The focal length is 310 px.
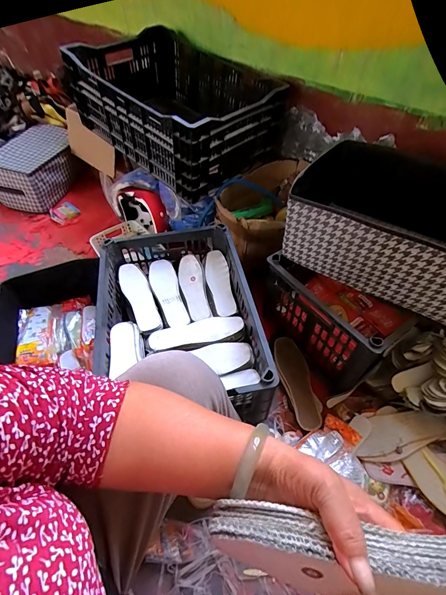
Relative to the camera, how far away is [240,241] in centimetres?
93.2

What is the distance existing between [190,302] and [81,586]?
0.633 meters

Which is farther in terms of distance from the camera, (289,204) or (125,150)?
(125,150)

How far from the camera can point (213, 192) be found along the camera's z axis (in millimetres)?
967

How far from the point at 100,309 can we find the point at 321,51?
0.893 m

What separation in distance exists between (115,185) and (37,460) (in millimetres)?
1097

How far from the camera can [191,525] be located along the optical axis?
64.5 centimetres

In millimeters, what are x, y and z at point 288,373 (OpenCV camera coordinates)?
(184, 212, 861)

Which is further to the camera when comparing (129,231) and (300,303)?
(129,231)

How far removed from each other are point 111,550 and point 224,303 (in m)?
0.545

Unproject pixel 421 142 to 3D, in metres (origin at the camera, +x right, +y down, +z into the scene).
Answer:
(0.506, -0.394, 0.786)

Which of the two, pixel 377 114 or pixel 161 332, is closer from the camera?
pixel 161 332

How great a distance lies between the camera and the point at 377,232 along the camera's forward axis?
583mm

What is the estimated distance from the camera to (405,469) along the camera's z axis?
684 mm

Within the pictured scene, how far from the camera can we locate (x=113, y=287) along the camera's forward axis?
82.6 centimetres

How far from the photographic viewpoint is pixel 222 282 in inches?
33.58

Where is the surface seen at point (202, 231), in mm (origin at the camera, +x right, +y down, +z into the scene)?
(-57, -187, 869)

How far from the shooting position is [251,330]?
71.8 cm

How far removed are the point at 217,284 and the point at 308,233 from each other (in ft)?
0.954

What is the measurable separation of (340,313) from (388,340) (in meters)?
0.280

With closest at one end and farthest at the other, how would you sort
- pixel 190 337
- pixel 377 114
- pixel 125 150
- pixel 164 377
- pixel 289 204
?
pixel 164 377 < pixel 289 204 < pixel 190 337 < pixel 377 114 < pixel 125 150

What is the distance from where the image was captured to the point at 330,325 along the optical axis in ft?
2.365

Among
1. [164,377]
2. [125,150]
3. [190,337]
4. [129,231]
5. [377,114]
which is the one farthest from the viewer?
[129,231]
